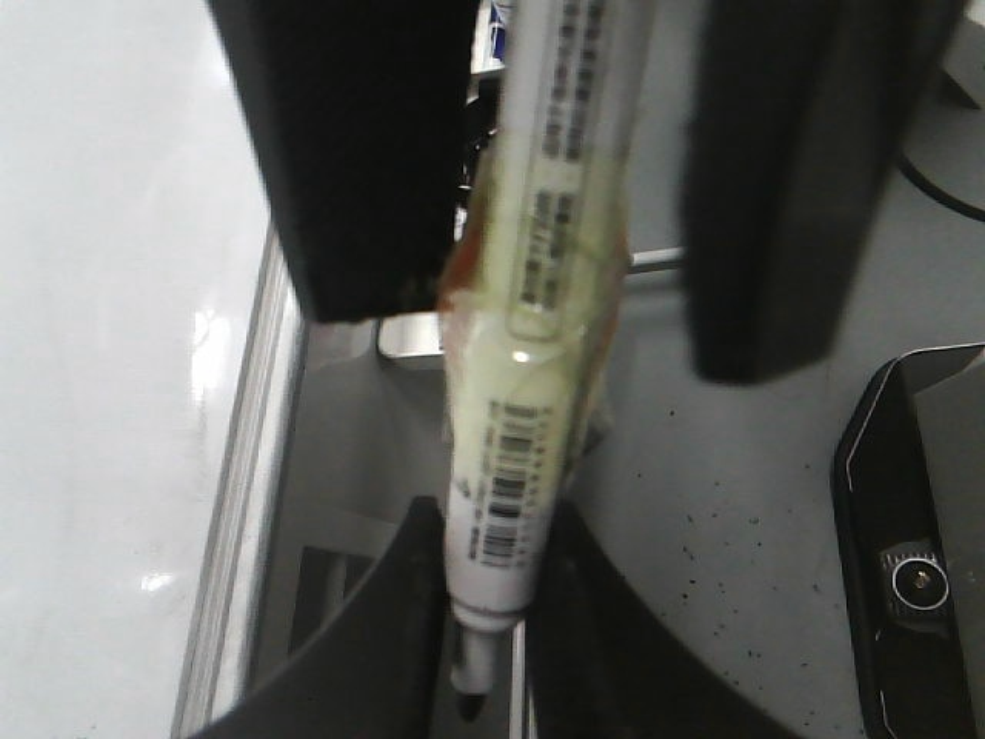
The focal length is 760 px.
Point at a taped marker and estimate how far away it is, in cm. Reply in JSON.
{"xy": [531, 385], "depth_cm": 7.9}
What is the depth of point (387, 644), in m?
0.07
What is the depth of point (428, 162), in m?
0.10
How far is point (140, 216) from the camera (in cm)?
28.7
